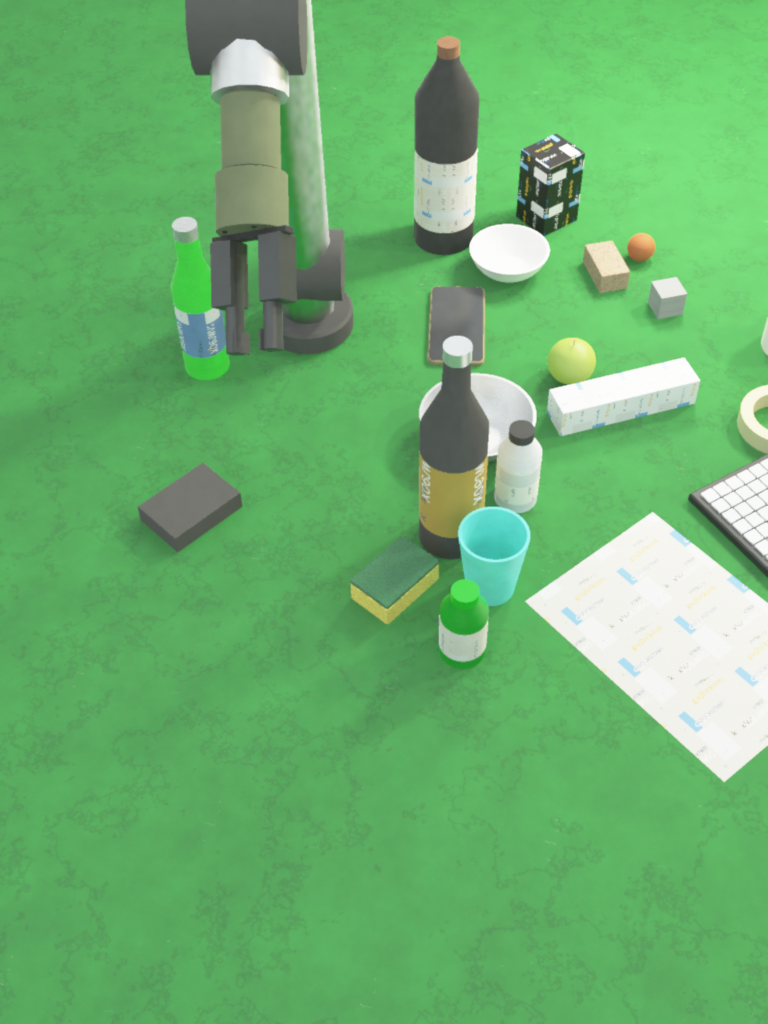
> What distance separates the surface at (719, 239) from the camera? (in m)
The depth of the surface at (719, 239) is 1.88 m.
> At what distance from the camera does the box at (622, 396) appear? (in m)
The box at (622, 396) has a depth from the camera of 1.60 m.
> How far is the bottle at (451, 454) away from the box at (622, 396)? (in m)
The bottle at (451, 454) and the box at (622, 396) are 0.35 m apart.
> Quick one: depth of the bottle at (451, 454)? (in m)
The image puts the bottle at (451, 454) at a depth of 1.35 m.
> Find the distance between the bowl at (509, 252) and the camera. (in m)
Relative to the camera, the bowl at (509, 252) sits at a depth of 1.85 m.
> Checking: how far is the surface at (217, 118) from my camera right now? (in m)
The distance between the lens and the surface at (217, 118) is 2.11 m.
